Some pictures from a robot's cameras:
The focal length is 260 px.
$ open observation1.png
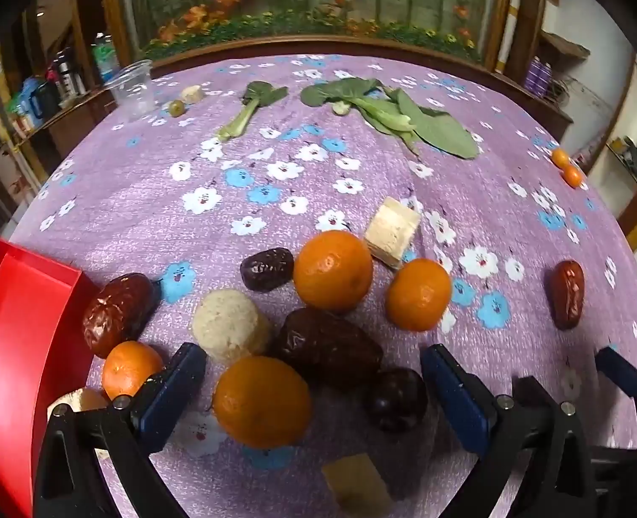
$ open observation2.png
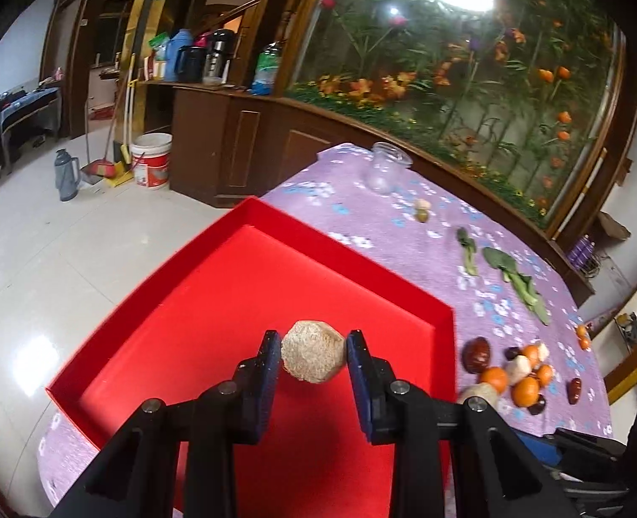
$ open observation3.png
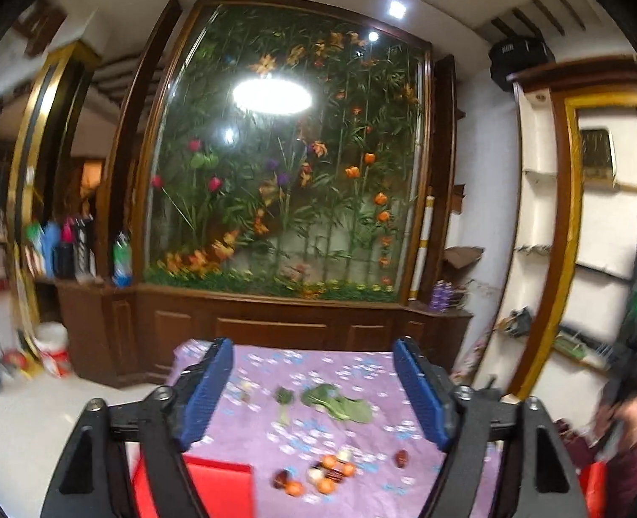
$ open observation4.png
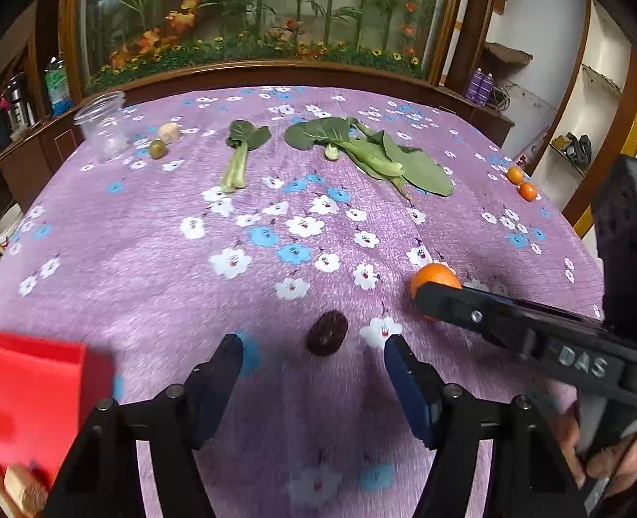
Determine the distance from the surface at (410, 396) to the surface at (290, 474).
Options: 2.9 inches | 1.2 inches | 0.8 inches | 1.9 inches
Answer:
2.9 inches
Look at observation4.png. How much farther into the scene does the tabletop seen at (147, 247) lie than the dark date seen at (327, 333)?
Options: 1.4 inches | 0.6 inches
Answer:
1.4 inches
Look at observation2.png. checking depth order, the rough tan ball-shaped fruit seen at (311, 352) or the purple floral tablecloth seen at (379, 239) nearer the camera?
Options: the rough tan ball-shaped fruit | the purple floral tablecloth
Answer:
the rough tan ball-shaped fruit
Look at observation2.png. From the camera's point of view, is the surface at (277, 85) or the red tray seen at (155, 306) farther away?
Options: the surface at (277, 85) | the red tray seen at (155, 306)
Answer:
the surface at (277, 85)
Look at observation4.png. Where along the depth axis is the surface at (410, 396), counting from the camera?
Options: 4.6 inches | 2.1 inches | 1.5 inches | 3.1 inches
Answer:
3.1 inches
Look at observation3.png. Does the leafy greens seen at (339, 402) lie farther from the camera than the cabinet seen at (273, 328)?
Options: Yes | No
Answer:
No
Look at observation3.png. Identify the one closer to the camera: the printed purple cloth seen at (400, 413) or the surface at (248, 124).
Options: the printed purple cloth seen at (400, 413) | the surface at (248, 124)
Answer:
the printed purple cloth seen at (400, 413)
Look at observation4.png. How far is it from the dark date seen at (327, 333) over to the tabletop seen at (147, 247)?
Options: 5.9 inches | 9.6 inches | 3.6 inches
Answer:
5.9 inches
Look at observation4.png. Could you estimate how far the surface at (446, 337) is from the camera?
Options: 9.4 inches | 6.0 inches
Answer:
6.0 inches
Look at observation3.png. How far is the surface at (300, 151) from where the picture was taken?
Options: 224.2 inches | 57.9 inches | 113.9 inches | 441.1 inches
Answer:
57.9 inches
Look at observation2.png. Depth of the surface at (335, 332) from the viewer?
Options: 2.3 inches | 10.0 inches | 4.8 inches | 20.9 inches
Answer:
4.8 inches
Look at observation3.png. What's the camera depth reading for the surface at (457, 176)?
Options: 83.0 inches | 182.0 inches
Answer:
83.0 inches
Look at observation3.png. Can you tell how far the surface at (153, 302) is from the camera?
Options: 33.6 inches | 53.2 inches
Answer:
53.2 inches
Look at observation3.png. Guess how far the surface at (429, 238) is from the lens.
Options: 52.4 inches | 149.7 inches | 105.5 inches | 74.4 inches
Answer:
74.4 inches
